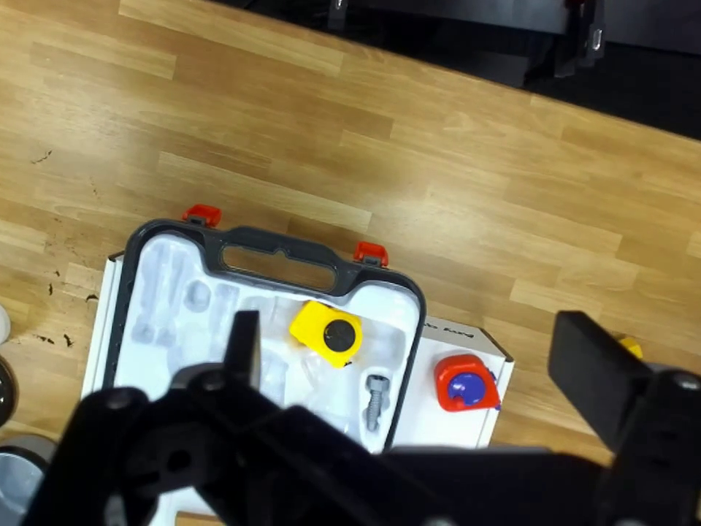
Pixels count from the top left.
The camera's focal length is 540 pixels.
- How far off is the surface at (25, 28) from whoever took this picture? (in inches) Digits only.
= 23.2
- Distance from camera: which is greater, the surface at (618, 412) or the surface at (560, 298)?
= surface at (560, 298)
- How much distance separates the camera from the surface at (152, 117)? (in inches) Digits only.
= 24.1
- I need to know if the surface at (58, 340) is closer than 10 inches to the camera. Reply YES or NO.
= NO
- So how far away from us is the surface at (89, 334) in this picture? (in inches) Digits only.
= 25.5
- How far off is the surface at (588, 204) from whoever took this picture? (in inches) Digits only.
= 25.4
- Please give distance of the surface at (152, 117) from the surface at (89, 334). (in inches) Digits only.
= 11.0
